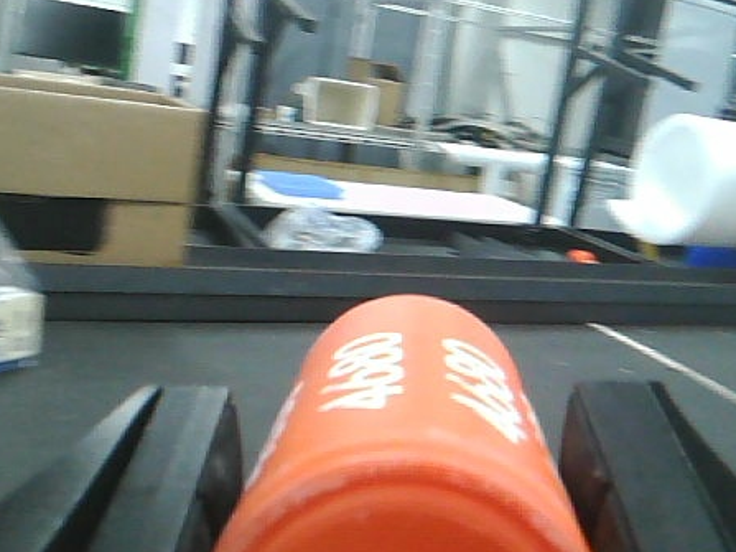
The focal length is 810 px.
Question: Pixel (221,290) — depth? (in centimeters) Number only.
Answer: 113

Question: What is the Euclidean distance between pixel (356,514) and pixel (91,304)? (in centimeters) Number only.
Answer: 103

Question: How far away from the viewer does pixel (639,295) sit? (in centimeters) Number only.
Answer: 141

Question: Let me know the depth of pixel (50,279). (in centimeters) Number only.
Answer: 103

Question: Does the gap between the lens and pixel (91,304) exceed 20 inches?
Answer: Yes.

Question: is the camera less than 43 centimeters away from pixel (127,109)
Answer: No.

